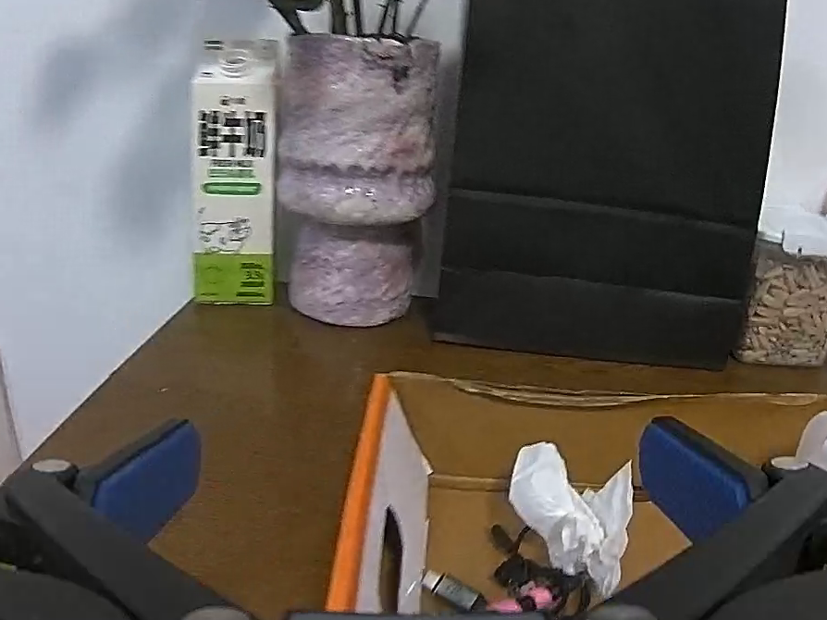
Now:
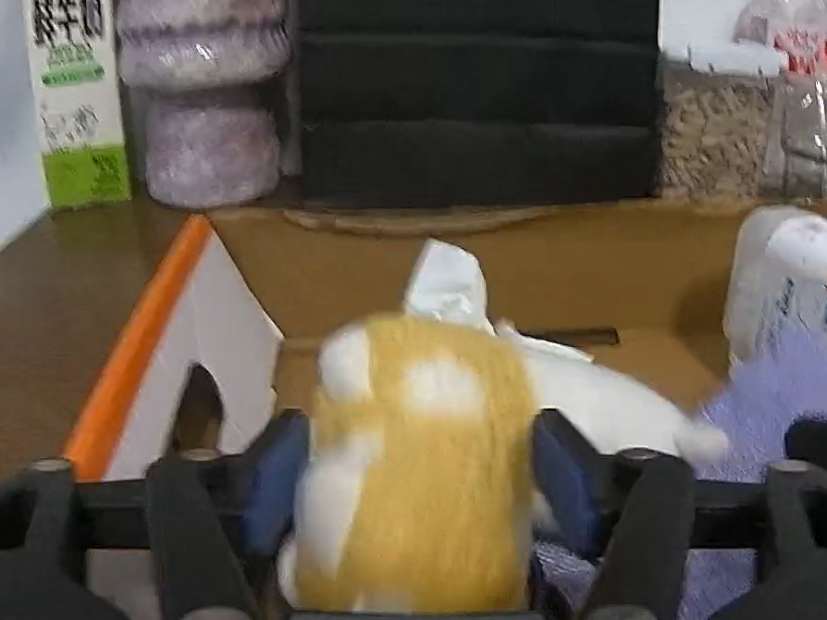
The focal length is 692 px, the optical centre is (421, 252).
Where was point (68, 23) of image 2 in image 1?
[232, 140]
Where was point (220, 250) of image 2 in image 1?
[396, 404]
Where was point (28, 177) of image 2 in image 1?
[164, 259]
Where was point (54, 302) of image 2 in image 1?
[215, 405]
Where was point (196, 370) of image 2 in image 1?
[388, 512]
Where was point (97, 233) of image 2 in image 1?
[245, 337]
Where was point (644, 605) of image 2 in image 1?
on the gripper
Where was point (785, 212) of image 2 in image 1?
out of view
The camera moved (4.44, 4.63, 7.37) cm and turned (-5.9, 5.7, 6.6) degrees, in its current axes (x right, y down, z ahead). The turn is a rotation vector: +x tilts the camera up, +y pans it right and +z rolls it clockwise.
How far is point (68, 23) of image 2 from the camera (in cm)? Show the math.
In image 1: (232, 140)
Lens distortion: too large to triangulate
Depth by eye: about 46.1 cm
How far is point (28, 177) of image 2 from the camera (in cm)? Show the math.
In image 1: (164, 259)
Lens distortion: too large to triangulate
Depth by eye: about 61.1 cm
